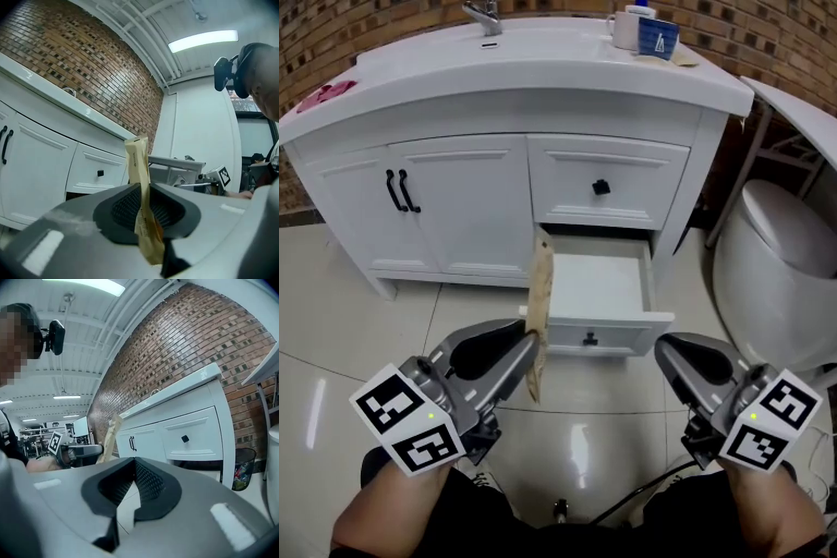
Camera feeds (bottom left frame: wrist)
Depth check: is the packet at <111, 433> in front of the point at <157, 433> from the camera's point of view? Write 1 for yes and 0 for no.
1
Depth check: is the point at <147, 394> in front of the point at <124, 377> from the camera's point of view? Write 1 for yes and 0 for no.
1
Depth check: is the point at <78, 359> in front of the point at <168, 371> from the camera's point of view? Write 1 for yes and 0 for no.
0
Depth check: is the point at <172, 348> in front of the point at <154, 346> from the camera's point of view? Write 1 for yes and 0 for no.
1
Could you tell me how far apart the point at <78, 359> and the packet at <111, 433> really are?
286.3 centimeters
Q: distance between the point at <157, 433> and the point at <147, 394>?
76.0 centimeters
